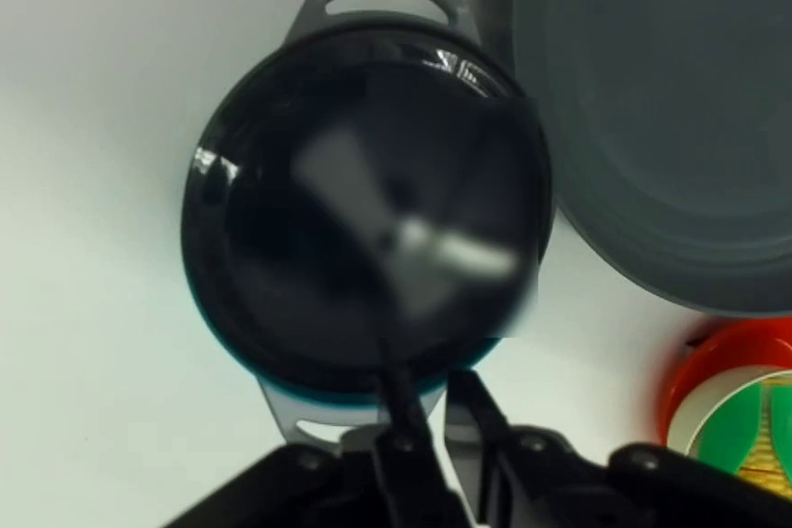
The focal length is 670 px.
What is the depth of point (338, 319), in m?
0.197
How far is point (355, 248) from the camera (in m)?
0.189
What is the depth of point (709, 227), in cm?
29.5
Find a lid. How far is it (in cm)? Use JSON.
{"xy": [284, 265], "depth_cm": 19.1}
